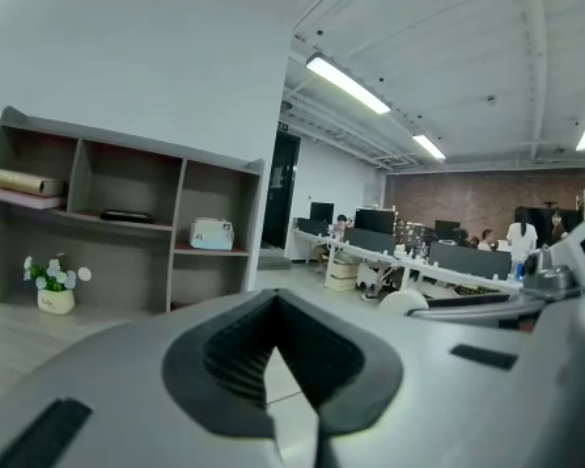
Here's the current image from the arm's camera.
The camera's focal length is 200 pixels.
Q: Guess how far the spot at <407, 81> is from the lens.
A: 1.80 m.
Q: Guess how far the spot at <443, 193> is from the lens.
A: 4.16 m.
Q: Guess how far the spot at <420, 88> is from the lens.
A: 1.85 m.
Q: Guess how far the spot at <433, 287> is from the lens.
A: 3.40 m.
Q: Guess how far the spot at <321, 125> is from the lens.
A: 3.37 m.
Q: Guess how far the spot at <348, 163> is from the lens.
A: 4.56 m.
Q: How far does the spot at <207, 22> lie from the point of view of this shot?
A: 0.46 m.
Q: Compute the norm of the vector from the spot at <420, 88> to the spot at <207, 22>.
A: 2.62 m.
